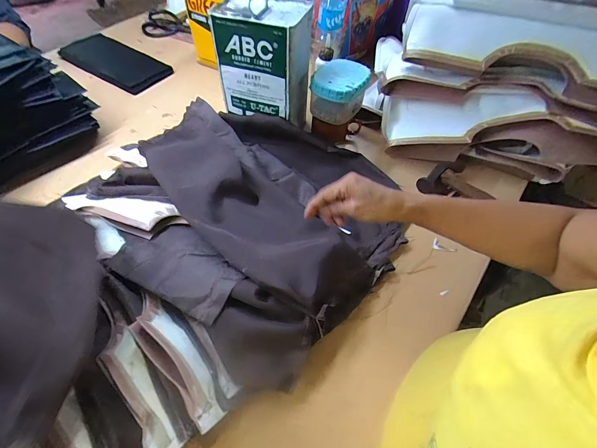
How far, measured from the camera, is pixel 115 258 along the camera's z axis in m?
0.44

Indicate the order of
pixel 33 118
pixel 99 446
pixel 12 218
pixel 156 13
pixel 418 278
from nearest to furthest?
1. pixel 12 218
2. pixel 99 446
3. pixel 418 278
4. pixel 33 118
5. pixel 156 13

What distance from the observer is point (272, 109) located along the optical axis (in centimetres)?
59.2

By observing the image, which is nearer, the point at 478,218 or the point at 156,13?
the point at 478,218

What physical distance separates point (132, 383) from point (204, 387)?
3.69 inches

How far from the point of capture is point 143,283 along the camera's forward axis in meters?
0.41

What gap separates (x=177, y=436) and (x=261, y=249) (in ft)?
0.79

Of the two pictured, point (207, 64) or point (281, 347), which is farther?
point (207, 64)

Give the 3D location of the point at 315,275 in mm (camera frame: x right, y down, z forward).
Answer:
(22, 70, 408)

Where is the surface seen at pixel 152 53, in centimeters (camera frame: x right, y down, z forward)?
(-41.1, -47.6, 83.7)

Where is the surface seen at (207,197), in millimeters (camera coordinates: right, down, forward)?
(-142, -40, 463)

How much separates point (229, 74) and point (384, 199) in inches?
15.76

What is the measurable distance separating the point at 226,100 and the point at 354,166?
29.0cm

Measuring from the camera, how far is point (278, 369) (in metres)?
0.37

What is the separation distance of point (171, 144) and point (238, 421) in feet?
1.43

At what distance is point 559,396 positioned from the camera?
0.602 feet

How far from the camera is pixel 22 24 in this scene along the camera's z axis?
847mm

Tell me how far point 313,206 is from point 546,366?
10.32 inches

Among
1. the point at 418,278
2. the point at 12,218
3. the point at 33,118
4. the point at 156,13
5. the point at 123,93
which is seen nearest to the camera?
the point at 12,218

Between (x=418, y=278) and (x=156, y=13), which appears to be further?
(x=156, y=13)

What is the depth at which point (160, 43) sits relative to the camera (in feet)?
2.86

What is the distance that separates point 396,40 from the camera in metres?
0.76

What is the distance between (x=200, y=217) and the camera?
44.3cm
